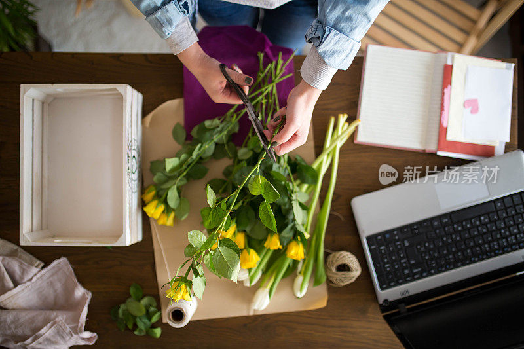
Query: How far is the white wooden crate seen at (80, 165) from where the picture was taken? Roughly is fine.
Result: 81cm
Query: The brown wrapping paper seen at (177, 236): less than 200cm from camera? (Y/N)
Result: Y
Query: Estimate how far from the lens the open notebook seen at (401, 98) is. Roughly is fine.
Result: 88cm
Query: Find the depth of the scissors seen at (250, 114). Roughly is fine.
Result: 72cm
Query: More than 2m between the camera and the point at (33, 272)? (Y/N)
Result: N
